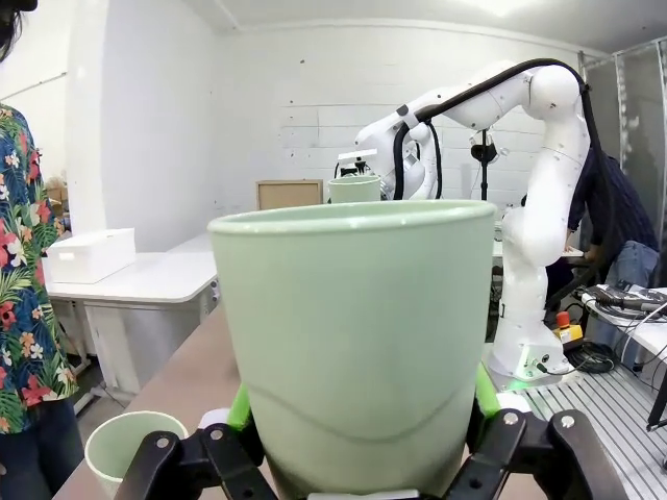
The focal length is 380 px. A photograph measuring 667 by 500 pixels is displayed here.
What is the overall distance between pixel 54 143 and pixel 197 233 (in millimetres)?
1789

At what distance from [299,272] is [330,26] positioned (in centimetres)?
397.0

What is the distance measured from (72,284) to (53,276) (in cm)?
12.9

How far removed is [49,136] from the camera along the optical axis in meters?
2.816

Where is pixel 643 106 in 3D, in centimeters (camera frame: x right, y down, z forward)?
(285.8, -139.2, 244.2)

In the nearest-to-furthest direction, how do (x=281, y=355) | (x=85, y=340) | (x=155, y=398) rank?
(x=281, y=355)
(x=155, y=398)
(x=85, y=340)

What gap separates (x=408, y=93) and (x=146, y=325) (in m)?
3.070

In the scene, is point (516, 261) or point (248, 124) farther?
point (248, 124)

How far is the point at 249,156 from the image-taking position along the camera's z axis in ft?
11.821

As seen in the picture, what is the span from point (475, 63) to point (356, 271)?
4.073 metres

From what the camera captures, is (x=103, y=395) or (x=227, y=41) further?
(x=227, y=41)

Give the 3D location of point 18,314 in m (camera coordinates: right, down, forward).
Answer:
(-0.559, 0.101, 0.494)

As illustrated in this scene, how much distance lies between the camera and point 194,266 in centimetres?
145.2

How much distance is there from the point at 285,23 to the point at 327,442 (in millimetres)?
4044

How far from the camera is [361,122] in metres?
3.523

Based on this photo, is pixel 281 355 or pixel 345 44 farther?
pixel 345 44

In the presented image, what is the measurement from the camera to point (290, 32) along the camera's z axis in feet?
10.896

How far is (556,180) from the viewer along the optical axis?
678mm

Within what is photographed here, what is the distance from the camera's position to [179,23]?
242.8cm

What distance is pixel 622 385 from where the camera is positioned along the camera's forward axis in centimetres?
71.3

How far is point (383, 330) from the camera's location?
0.077m

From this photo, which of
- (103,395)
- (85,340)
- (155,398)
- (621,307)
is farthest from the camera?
(85,340)

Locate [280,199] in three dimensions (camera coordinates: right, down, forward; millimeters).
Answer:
(-348, -373, 2413)
